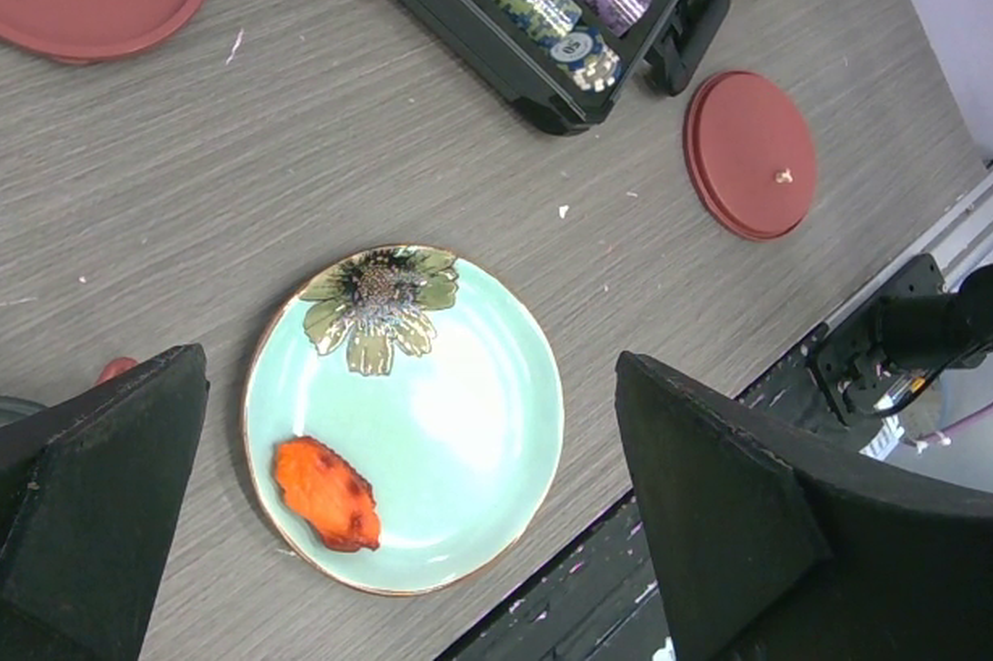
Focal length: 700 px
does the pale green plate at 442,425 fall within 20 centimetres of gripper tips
No.
